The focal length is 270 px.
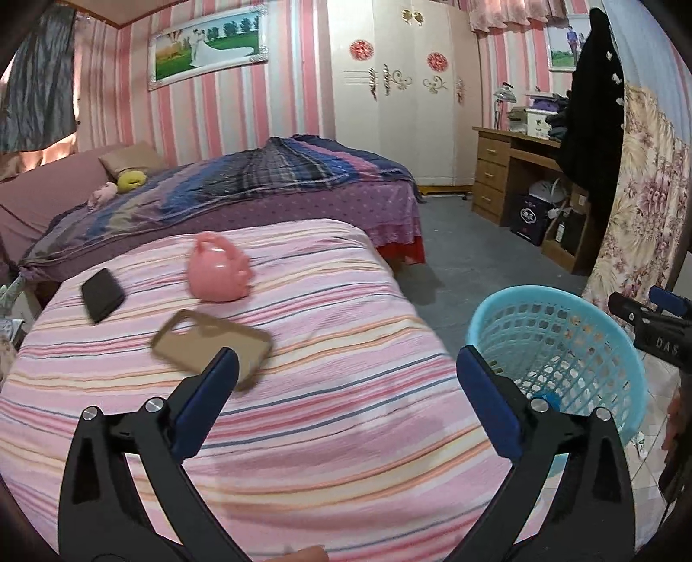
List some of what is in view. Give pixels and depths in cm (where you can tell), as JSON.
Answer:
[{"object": "purple-blue cover", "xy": [268, 181], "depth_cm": 88.3}, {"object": "tan phone case", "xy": [211, 340], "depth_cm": 25.5}, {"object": "basket", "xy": [557, 340], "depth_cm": 29.1}, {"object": "pink striped bed", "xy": [329, 390], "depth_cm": 20.6}, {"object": "pink piggy bank", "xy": [219, 269], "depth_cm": 28.5}, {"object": "black phone", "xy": [101, 293]}]

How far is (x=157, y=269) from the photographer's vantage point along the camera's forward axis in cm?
37.9

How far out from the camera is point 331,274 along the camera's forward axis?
344mm

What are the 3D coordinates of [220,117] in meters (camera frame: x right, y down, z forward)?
(-1.279, -1.606, 2.166)

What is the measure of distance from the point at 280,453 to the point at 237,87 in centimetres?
296.1

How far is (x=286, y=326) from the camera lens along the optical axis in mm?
271

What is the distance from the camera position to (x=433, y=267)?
1312mm

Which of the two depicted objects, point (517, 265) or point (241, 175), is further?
point (517, 265)

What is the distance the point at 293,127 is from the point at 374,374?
109.88 inches

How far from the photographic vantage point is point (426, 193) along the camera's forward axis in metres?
2.460

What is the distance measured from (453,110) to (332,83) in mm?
1198

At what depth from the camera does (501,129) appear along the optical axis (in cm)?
187.4

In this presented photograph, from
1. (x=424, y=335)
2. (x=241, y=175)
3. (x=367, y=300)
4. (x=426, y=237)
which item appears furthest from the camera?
(x=426, y=237)

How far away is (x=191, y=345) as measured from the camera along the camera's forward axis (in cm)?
24.7

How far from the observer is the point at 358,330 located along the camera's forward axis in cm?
26.4

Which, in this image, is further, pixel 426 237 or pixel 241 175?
pixel 426 237

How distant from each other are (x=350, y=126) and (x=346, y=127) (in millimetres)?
33

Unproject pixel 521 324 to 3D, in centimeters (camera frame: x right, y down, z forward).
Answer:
(24.4, 6.9, 31.0)
